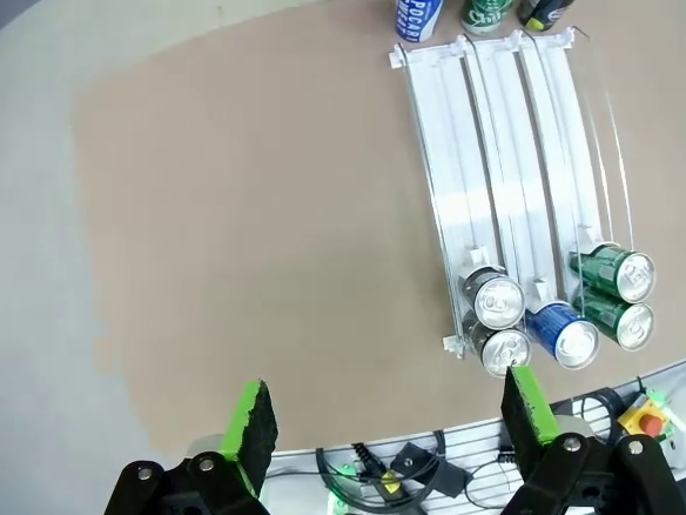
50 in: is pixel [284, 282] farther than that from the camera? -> nope
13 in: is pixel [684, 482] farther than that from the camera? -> yep
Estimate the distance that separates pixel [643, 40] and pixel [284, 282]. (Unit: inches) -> around 24.4 in
